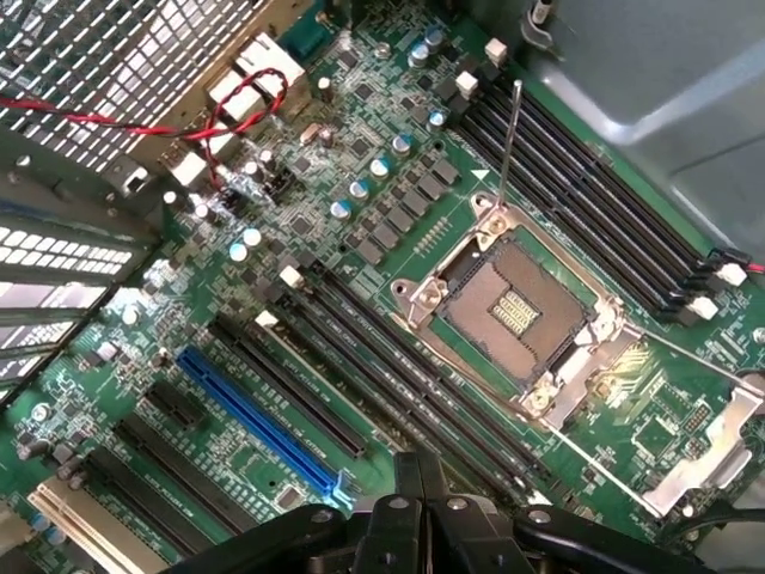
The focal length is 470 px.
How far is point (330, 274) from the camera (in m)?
0.213
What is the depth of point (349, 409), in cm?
21.9
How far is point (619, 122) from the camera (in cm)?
21.6
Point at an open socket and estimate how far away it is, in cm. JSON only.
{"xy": [514, 305], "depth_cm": 22.4}
